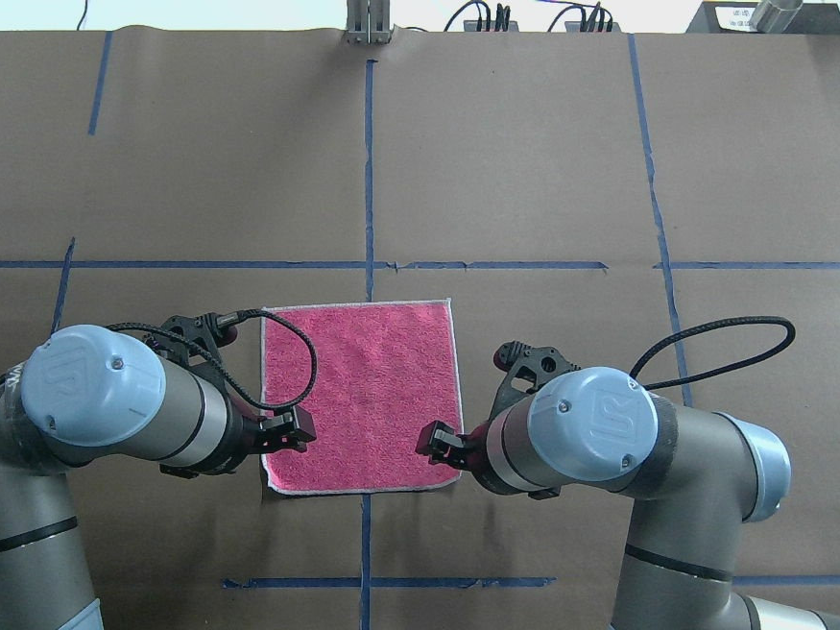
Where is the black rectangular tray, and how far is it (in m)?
(711, 17), 1.104 m
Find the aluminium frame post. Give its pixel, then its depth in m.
(368, 22), 0.991 m
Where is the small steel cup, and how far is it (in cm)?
(769, 16), 107.7 cm
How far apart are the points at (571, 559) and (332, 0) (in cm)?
101.3
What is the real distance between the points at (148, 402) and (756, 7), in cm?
117.8
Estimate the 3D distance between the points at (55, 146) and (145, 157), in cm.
13.4
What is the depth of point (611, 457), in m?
0.442
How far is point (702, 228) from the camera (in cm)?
92.8
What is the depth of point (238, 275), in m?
0.896
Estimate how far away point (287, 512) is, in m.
0.786
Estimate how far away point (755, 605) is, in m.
0.480
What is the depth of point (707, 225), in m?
0.927
